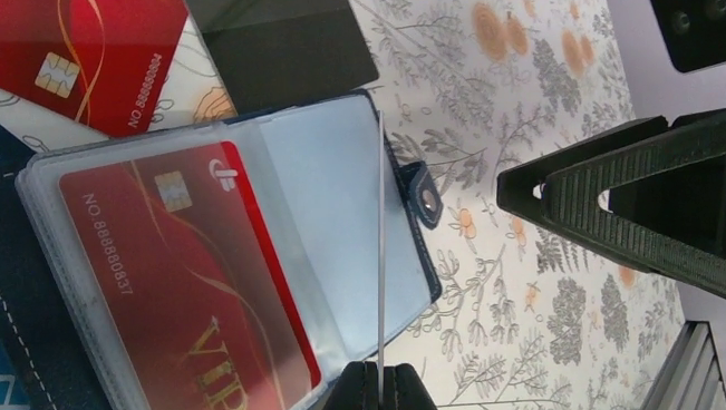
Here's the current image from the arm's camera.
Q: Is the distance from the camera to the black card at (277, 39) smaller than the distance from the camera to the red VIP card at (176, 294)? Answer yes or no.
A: No
